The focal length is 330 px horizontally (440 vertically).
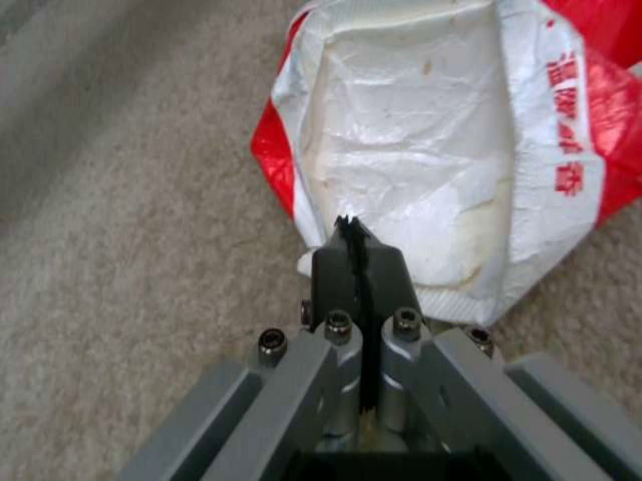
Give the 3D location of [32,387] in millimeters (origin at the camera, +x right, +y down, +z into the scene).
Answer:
(-122, 46, 136)

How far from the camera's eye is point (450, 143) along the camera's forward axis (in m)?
0.12

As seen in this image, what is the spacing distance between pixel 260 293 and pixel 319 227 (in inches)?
1.21

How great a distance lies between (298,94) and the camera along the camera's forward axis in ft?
0.46

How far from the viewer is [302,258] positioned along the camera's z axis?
0.13 m

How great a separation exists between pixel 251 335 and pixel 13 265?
143mm

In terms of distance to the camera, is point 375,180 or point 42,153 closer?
point 375,180

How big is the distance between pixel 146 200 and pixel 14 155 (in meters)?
0.12

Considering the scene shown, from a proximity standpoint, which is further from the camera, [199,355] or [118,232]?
[118,232]

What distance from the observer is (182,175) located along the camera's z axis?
16.5 cm

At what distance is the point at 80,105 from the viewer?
211 mm

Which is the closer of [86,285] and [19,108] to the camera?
[86,285]

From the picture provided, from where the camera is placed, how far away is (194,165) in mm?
165

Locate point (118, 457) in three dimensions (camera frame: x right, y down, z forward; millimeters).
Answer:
(-73, 58, 116)

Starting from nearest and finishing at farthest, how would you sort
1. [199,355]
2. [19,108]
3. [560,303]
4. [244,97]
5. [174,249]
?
[560,303]
[199,355]
[174,249]
[244,97]
[19,108]

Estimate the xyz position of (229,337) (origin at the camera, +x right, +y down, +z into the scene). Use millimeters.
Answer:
(-35, 28, 123)

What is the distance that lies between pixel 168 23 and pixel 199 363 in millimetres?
188

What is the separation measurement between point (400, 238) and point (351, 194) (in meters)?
0.03

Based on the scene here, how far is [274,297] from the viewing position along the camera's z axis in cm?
12.6

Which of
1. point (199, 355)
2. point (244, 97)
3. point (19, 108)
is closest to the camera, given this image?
point (199, 355)

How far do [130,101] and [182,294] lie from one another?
0.12 m

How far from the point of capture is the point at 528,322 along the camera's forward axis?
0.10 metres

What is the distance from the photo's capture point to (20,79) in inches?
9.43
